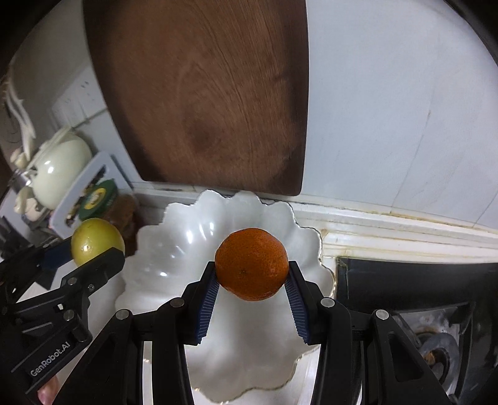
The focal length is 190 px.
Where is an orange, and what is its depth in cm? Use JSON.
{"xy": [251, 262], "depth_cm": 9.8}
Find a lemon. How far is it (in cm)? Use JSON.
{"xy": [96, 235], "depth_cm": 10.1}
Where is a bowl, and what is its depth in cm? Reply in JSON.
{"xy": [251, 348], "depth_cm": 19.8}
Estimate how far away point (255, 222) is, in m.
0.289
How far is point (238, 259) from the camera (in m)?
0.100
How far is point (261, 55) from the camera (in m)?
0.118
